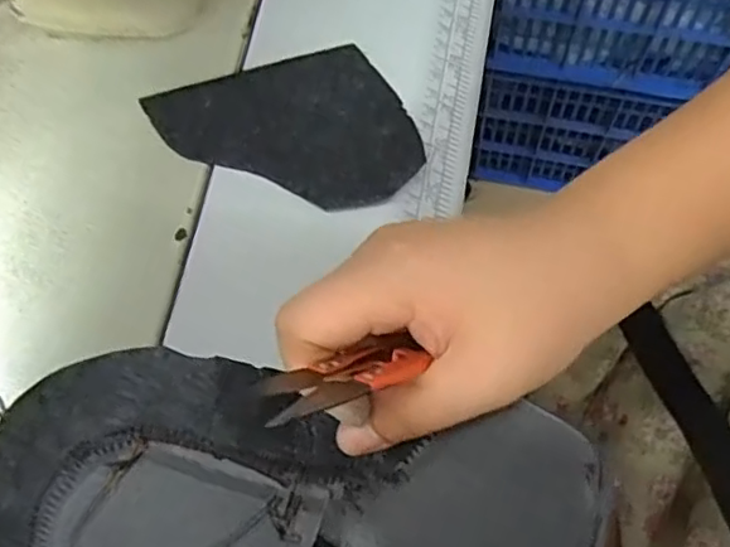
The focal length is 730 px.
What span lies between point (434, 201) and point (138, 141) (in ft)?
0.50

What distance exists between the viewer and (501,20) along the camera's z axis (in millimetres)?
803

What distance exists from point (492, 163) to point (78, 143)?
30.64 inches

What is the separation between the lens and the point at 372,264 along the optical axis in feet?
0.78

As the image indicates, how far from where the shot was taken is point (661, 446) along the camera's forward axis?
0.42 m

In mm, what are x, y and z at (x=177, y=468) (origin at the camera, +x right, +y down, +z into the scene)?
(-65, 67, 253)

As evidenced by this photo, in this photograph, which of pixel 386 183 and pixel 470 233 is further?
pixel 386 183

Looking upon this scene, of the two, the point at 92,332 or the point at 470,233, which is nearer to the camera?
the point at 470,233

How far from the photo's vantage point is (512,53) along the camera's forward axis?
2.766 feet

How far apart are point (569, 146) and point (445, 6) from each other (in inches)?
26.18

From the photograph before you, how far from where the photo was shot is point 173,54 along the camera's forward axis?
1.261 ft

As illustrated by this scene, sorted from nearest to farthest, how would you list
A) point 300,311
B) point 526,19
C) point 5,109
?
point 300,311
point 5,109
point 526,19

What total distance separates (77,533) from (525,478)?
0.508ft

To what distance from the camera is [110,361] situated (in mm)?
252

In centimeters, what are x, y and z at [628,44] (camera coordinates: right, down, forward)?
(29.2, -25.4, 81.4)

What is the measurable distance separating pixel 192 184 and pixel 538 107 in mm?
665

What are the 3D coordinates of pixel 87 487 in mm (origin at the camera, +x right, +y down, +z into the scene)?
(-96, 74, 252)

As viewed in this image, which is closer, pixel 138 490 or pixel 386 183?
pixel 138 490

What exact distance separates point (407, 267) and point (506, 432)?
68 millimetres

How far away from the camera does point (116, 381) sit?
24.9 centimetres

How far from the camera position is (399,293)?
23.4 cm

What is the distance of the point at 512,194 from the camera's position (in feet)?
3.65

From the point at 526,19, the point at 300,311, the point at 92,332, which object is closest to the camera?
the point at 300,311
